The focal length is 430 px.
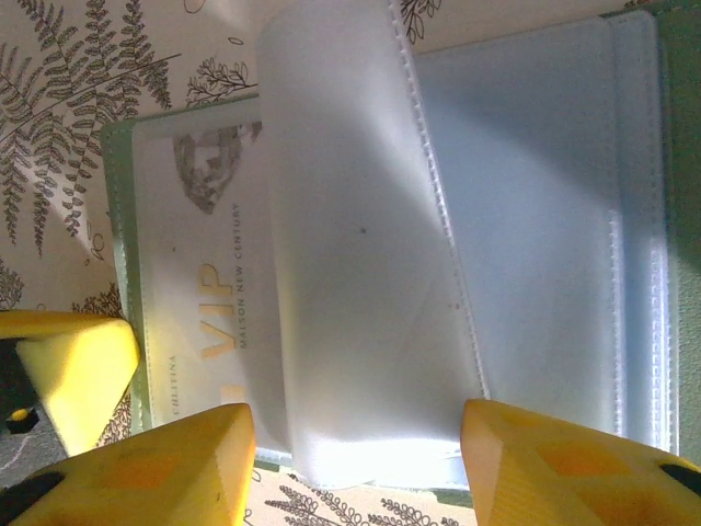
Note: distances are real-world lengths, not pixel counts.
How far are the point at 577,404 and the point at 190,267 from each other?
0.10 meters

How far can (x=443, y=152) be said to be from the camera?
97 millimetres

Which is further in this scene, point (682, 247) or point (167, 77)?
point (167, 77)

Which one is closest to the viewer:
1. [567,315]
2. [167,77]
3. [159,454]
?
[159,454]

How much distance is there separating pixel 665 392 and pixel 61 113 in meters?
0.20

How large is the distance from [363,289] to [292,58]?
5.2cm

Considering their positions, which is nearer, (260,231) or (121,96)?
(260,231)

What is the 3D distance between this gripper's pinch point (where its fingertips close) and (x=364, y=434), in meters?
0.007

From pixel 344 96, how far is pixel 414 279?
0.04 m

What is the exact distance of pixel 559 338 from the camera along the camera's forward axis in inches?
3.60

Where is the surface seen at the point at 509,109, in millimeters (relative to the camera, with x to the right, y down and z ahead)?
(34, -33, 93)

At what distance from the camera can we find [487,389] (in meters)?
0.10

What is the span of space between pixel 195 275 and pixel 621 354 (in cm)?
10.7

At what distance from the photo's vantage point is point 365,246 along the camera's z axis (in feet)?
0.31

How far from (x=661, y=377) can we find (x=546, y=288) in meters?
0.03

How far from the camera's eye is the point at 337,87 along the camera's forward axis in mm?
91

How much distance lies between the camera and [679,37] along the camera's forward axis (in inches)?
3.14

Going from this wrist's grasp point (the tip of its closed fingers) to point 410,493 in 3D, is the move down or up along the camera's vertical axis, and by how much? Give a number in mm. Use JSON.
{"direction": "down", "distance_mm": 23}

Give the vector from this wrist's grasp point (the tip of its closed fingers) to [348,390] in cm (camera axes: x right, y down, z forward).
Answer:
(-0.2, -0.6, 0.6)

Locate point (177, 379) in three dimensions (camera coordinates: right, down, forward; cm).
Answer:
(-5.3, 3.5, 12.9)

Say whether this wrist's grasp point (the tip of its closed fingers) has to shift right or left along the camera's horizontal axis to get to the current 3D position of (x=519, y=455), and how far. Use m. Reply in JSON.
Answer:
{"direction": "right", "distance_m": 0.025}

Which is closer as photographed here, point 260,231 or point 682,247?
point 682,247

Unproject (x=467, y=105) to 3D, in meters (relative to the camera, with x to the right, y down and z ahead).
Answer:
(0.025, -0.035, 0.095)

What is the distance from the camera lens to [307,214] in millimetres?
97

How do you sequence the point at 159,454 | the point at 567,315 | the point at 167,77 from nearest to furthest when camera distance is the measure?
the point at 159,454 → the point at 567,315 → the point at 167,77

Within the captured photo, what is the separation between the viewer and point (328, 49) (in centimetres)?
8.9

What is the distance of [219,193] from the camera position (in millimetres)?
115
